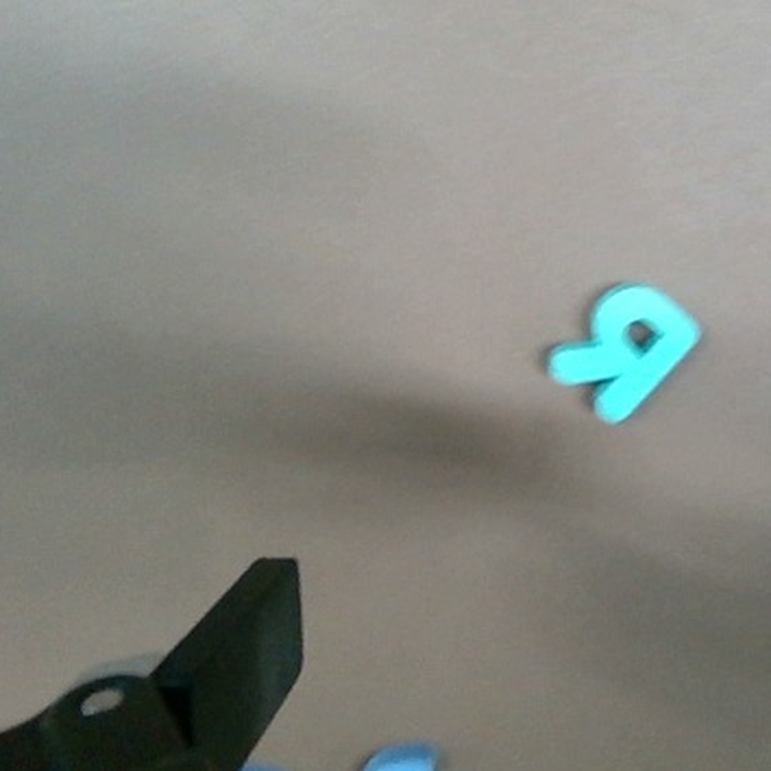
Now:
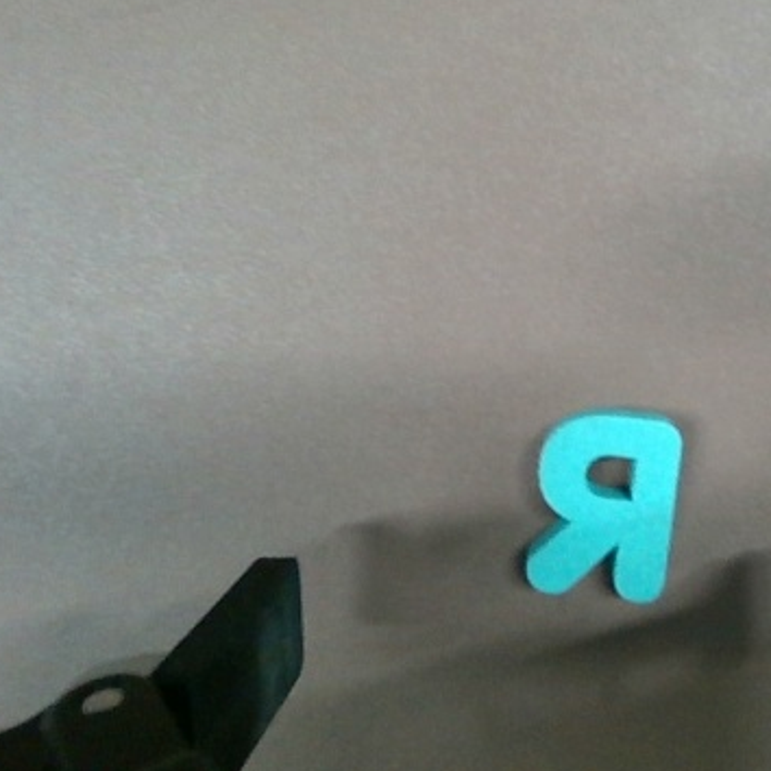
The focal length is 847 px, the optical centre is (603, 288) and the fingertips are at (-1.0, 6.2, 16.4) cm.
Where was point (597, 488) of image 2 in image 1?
[624, 337]
